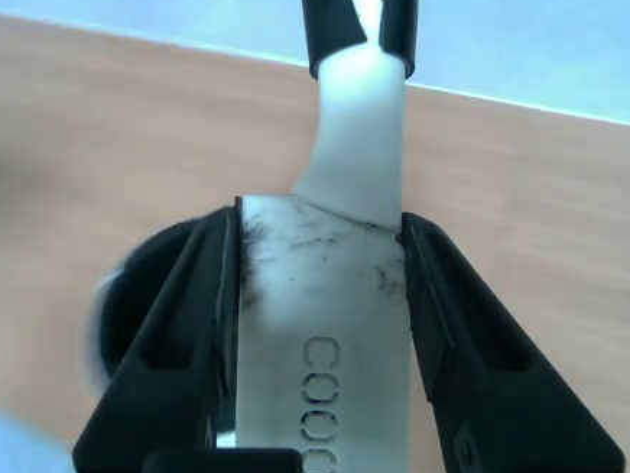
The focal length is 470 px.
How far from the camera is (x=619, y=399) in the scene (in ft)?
1.457

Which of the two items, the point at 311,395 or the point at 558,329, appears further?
the point at 558,329

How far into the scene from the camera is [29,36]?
2.877 ft

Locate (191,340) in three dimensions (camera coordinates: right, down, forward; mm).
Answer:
(-23, 19, 87)

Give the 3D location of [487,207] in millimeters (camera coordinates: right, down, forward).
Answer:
(206, -35, 579)

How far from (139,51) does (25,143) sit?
0.263m

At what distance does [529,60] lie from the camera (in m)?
0.632

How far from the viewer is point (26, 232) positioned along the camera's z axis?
0.587 metres

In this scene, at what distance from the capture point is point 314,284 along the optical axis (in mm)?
125

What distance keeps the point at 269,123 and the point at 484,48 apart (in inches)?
12.10

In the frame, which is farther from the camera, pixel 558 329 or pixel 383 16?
pixel 558 329

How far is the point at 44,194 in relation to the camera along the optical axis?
62.6 centimetres

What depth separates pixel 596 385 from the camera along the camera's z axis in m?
0.453

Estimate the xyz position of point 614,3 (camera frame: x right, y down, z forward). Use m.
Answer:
(0.338, -0.263, 0.553)

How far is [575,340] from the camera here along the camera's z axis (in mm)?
479

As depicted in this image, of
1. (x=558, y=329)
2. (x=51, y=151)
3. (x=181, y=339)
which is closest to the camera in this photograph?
(x=181, y=339)

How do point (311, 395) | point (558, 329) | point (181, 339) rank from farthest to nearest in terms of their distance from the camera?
1. point (558, 329)
2. point (311, 395)
3. point (181, 339)

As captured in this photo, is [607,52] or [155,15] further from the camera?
[155,15]

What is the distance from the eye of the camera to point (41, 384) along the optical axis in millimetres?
467

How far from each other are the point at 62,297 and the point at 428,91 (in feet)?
1.868

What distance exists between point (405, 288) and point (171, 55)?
2.643 ft

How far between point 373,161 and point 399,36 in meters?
0.036

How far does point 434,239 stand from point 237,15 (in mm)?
714
